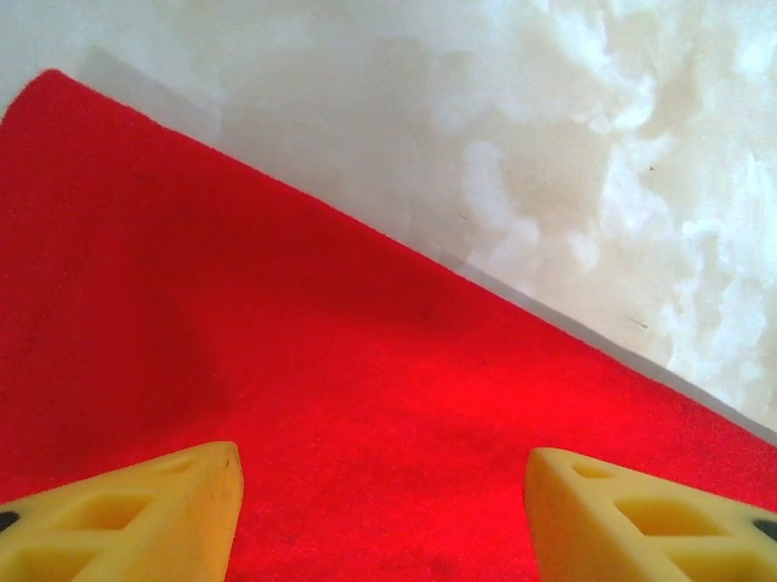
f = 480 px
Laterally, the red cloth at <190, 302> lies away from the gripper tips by 43 millimeters left.
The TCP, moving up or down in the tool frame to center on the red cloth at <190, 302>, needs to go 24 millimeters up.
